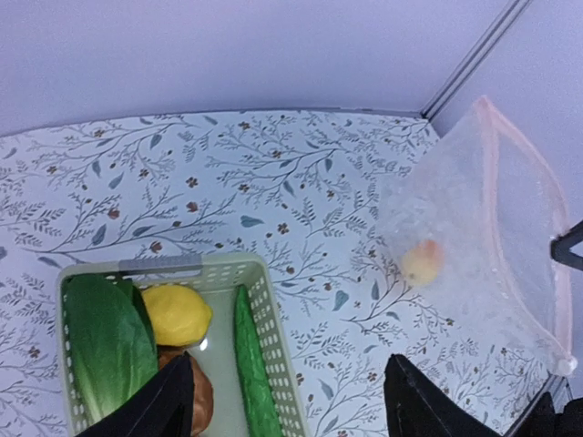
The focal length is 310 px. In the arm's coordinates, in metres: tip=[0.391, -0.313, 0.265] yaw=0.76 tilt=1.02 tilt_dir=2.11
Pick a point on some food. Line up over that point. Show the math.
Food: at (203, 405)
Spot straight below the gripper: (211, 376)
Offset right in the image ≈ -0.011 m
Offset up in the image ≈ -0.029 m
Image right, in the arm's axes = (cos(yaw), sin(yaw)) = (cos(0.76), sin(0.76)) = (0.725, 0.689)
Image up, in the arm's axes = (-sin(yaw), cos(yaw)) = (-0.689, 0.725)
Move = offset right · image right + offset up · image up = -0.011 · (0.725, 0.689) + (-0.029) · (-0.689, 0.725) = (0.012, -0.029) m
Target = tip + move = (0.391, -0.313) + (0.012, -0.029) = (0.403, -0.342) m
Distance to move = √(0.012² + (-0.029)²) = 0.031 m
Lined up before the move (within 0.02 m)? 0.031 ≥ 0.02, so no
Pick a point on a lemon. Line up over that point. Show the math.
Lemon: at (178, 313)
Spot straight below the gripper: (211, 376)
Offset right in the image ≈ -0.041 m
Offset up in the image ≈ 0.057 m
Image right, in the arm's axes = (cos(yaw), sin(yaw)) = (cos(0.76), sin(0.76)) = (0.725, 0.689)
Image up, in the arm's axes = (-sin(yaw), cos(yaw)) = (-0.689, 0.725)
Move = offset right · image right + offset up · image up = -0.041 · (0.725, 0.689) + 0.057 · (-0.689, 0.725) = (-0.069, 0.013) m
Target = tip + move = (0.391, -0.313) + (-0.069, 0.013) = (0.322, -0.300) m
Distance to move = √((-0.069)² + 0.013²) = 0.070 m
Lined up before the move (within 0.02 m)? 0.070 ≥ 0.02, so no
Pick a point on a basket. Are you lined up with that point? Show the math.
Basket: at (213, 275)
Spot straight below the gripper: (211, 376)
Offset right in the image ≈ -0.011 m
Offset up in the image ≈ 0.103 m
Image right, in the arm's axes = (cos(yaw), sin(yaw)) = (cos(0.76), sin(0.76)) = (0.725, 0.689)
Image up, in the arm's axes = (-sin(yaw), cos(yaw)) = (-0.689, 0.725)
Move = offset right · image right + offset up · image up = -0.011 · (0.725, 0.689) + 0.103 · (-0.689, 0.725) = (-0.079, 0.067) m
Target = tip + move = (0.391, -0.313) + (-0.079, 0.067) = (0.312, -0.246) m
Distance to move = √((-0.079)² + 0.067²) = 0.104 m
Lined up (within 0.02 m)? 0.104 ≥ 0.02, so no
